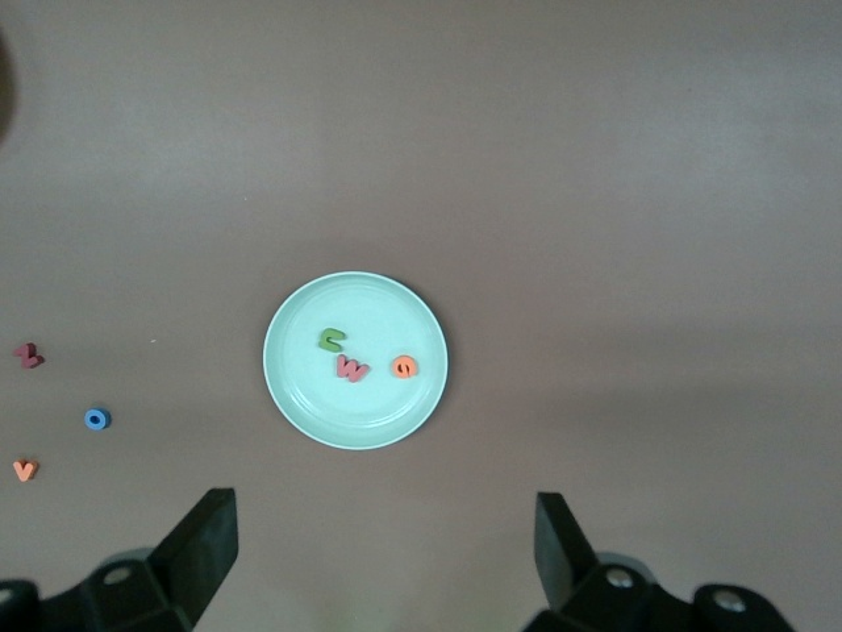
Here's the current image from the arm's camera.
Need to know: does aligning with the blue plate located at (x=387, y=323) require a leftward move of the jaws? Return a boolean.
true
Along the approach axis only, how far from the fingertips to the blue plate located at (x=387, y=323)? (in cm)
39.8 centimeters
